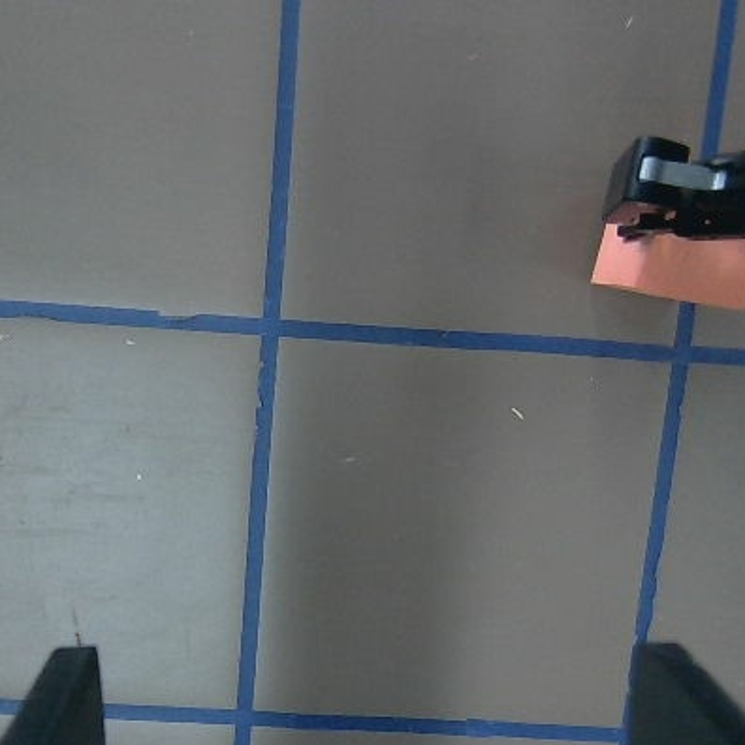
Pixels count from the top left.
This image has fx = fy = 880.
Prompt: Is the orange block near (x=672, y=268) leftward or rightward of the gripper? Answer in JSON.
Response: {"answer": "right"}

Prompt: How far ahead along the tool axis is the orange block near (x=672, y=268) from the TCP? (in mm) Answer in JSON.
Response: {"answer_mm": 308}

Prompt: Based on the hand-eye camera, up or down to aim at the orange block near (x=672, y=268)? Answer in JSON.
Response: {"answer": "up"}

